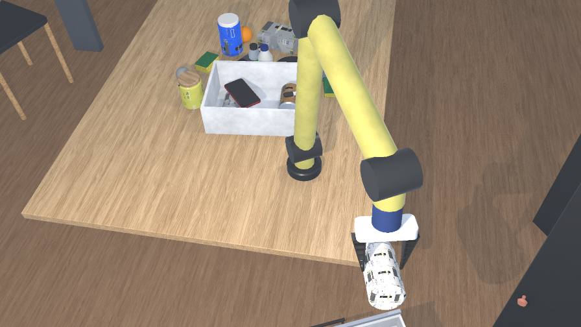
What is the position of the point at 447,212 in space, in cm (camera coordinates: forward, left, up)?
(251.4, -76.4, -23.8)

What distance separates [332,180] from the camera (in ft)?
5.49

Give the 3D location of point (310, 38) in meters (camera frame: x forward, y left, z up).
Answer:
(1.140, -0.045, 0.275)

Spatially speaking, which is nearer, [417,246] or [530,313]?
[530,313]

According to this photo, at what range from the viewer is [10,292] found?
231.3cm

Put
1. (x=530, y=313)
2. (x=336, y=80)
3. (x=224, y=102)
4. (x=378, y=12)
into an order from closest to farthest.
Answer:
(x=336, y=80)
(x=530, y=313)
(x=224, y=102)
(x=378, y=12)

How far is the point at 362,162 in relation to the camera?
3.372ft

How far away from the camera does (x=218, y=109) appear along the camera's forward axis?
174.2 centimetres

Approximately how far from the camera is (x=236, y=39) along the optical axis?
206.3 centimetres

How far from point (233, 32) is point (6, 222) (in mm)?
1528

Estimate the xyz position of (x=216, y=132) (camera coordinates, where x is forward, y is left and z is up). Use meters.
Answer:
(1.826, 0.262, 0.109)

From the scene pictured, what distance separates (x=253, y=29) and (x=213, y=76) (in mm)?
475

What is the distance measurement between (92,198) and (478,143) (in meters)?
2.02

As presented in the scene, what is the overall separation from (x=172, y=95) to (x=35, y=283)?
112.4cm

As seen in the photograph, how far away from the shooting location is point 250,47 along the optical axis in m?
1.94

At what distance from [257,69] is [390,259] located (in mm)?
988

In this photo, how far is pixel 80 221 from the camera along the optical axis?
1.60m

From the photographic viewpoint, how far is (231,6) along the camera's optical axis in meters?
2.37

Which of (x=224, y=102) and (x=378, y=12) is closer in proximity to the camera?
(x=224, y=102)

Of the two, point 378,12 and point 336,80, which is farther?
point 378,12

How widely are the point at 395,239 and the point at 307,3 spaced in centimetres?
54.2

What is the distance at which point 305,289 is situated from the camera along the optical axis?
89.50 inches

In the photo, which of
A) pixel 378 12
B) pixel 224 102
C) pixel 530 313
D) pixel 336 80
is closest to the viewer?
pixel 336 80
